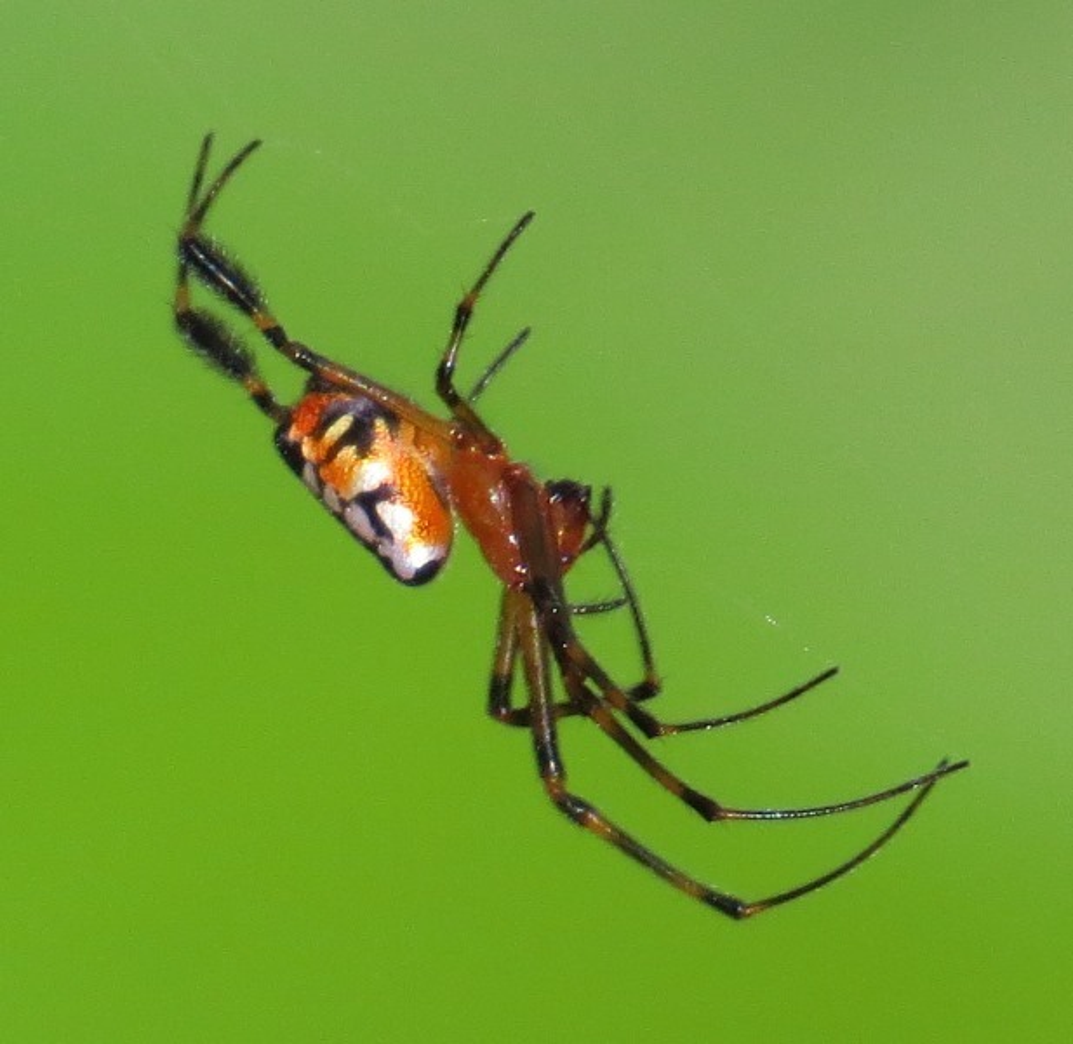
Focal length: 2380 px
Prompt: What's the z-distance of the spider at column 508, row 524 from the camera?
Response: 64 mm

